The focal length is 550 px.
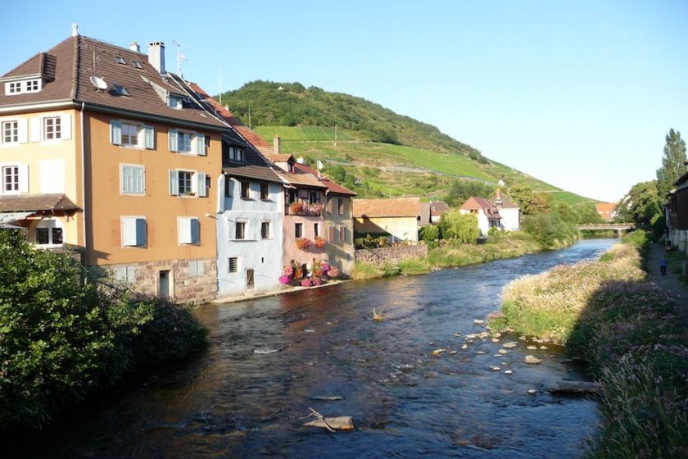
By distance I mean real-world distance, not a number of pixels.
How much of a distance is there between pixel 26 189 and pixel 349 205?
25252 mm

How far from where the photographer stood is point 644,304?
57.1 ft

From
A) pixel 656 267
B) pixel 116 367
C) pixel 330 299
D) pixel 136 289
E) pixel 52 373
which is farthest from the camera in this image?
pixel 656 267

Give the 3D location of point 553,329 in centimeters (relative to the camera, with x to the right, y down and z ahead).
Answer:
(758, 360, 1997)

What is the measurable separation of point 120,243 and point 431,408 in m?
18.5

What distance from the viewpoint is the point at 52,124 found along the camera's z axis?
25094mm

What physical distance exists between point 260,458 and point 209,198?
71.6 feet

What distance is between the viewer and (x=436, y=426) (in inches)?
476

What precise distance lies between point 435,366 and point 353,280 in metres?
24.8

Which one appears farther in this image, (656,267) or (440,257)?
(440,257)

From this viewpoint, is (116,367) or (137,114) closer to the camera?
(116,367)

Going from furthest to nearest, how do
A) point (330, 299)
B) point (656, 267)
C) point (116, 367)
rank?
point (656, 267) > point (330, 299) > point (116, 367)

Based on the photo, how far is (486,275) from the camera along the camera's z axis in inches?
1694

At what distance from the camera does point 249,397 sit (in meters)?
14.2

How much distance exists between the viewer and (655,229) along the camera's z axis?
7044 centimetres

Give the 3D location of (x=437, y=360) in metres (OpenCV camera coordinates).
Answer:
(3.00, 4.18, 17.66)

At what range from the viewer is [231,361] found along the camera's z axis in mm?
17656

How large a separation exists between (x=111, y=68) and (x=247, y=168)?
30.5 feet

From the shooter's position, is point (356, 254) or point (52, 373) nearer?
point (52, 373)

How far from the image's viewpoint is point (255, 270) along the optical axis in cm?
3394

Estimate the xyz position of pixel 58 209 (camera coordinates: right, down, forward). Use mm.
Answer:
(-12386, -871, 23922)

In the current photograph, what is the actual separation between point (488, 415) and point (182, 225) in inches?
816

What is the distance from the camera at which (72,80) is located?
25719 millimetres
